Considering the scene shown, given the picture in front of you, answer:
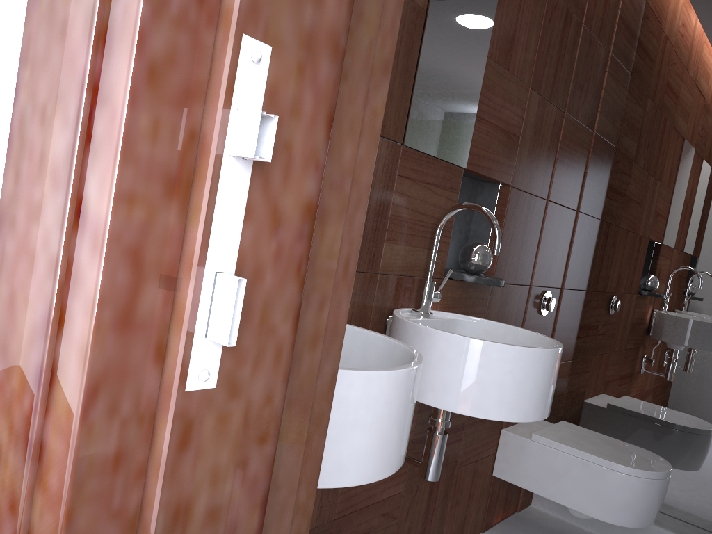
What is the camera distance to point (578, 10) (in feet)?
7.04

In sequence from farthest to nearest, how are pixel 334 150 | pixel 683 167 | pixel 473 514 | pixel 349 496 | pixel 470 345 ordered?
pixel 683 167
pixel 473 514
pixel 349 496
pixel 470 345
pixel 334 150

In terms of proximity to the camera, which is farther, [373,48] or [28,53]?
[373,48]

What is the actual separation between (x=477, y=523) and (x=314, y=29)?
2.32 metres

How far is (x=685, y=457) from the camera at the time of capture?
2.46 m

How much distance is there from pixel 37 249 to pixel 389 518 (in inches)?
67.4

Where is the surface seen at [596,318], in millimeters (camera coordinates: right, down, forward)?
(1056, 227, 2702)

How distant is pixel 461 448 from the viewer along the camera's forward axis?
206cm

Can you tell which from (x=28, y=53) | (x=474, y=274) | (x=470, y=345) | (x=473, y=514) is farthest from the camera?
(x=473, y=514)

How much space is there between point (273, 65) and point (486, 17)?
5.26ft

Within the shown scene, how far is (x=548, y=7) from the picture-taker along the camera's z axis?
1968 mm

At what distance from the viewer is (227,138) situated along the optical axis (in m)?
0.23

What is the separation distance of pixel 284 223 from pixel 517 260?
1.96 meters

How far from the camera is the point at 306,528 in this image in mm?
365

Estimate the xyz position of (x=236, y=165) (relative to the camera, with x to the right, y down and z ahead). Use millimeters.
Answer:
(-46, -39, 236)

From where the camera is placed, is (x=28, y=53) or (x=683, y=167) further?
(x=683, y=167)

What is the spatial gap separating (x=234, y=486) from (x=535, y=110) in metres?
1.97

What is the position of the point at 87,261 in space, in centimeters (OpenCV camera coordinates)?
(-9, 0, 22)

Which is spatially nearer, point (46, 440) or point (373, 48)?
point (46, 440)

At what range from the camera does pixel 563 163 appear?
2.28 m

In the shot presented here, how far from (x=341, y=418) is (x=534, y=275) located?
159cm

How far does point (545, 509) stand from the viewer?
8.64 feet

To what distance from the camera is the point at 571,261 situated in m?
2.51
